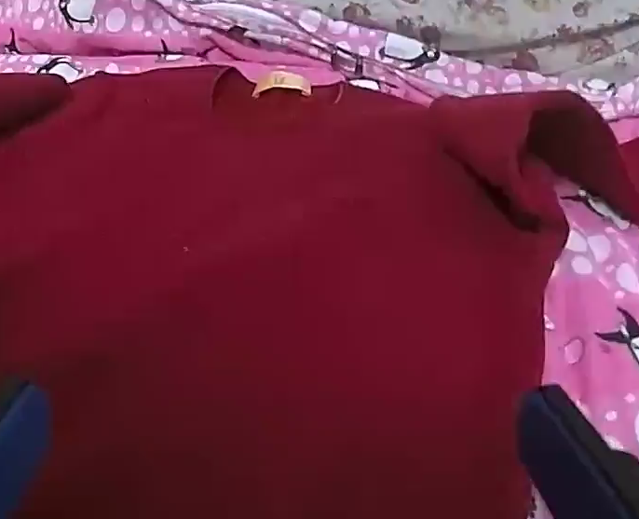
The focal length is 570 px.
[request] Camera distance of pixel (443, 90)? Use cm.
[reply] Approximately 46.4 centimetres
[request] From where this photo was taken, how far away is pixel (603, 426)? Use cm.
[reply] Approximately 20.8 centimetres
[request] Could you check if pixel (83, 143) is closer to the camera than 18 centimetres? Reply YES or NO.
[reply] NO
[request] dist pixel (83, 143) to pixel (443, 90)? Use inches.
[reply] Approximately 11.6 inches
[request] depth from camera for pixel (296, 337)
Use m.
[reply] Approximately 0.234 metres
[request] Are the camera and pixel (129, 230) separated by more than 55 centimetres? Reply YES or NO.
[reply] NO
